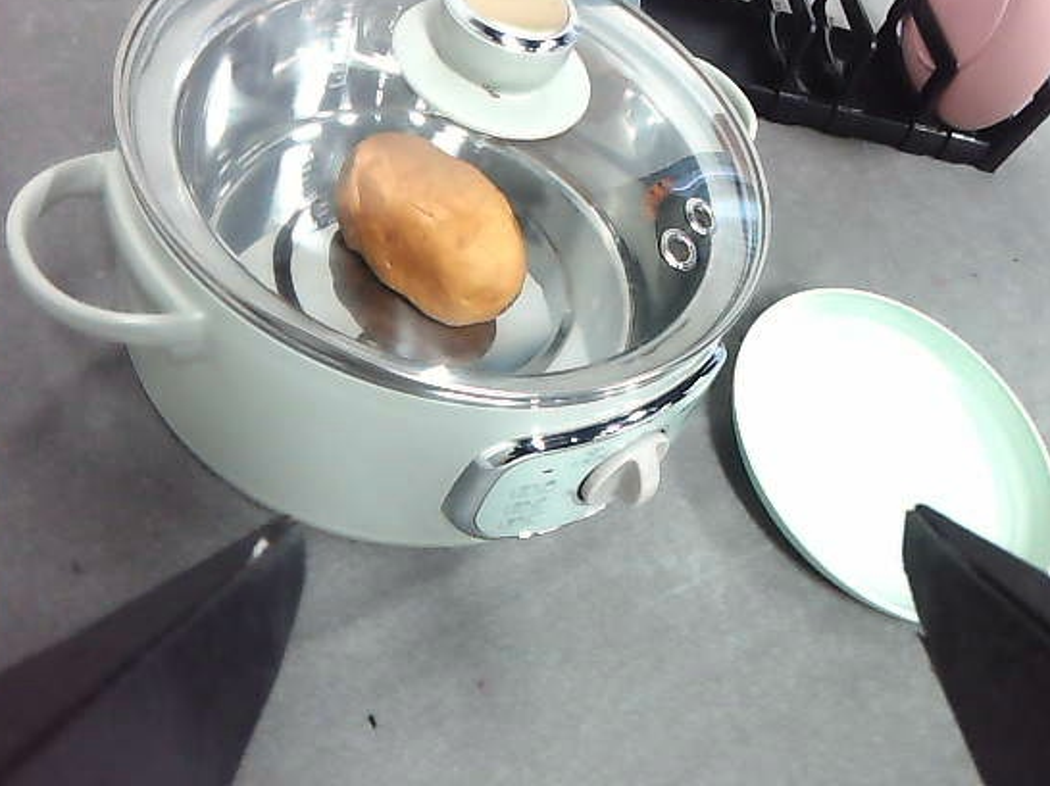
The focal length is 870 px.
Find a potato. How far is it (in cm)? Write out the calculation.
Location: (427, 220)
Endpoints: (346, 164), (519, 292)
Apparent size = √((519 − 346)² + (292 − 164)²) = 215 px
True size ≈ 8.9 cm
Distance from the camera = focal length × true size ÷ apparent size = 870 × 8.9 ÷ 215 = 36.0 cm
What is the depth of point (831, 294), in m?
0.530
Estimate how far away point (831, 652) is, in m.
0.420
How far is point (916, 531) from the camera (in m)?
0.123
